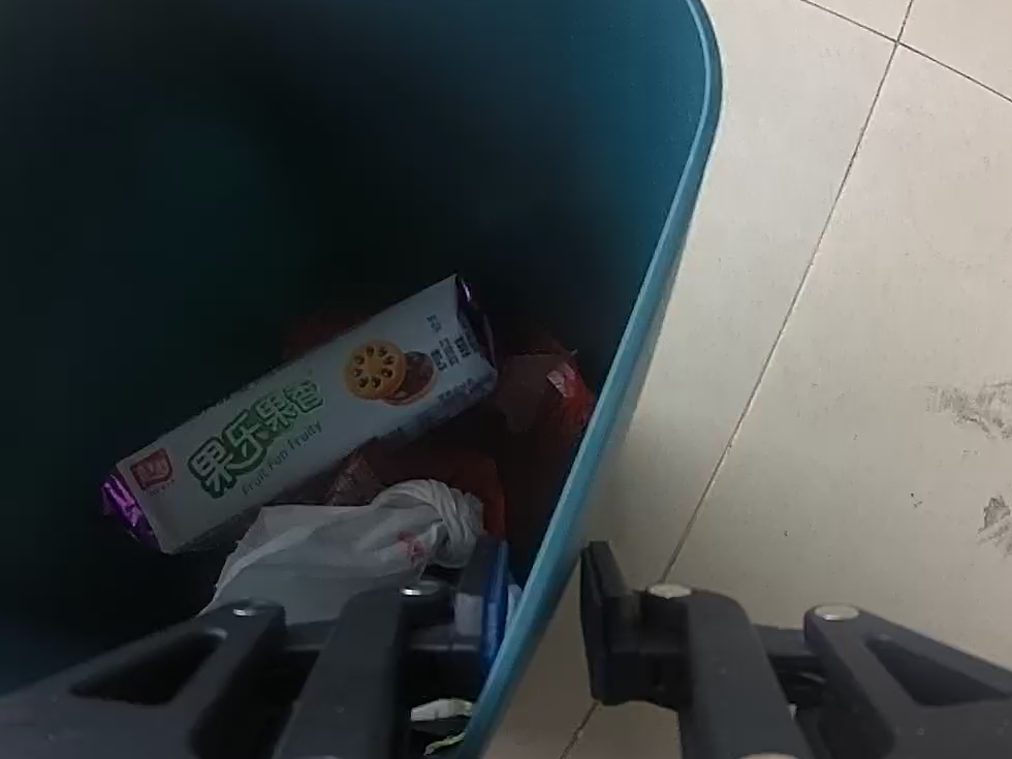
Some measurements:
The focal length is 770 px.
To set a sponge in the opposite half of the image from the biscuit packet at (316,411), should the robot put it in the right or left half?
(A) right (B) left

A

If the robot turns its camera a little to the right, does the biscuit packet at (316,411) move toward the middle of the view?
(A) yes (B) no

B

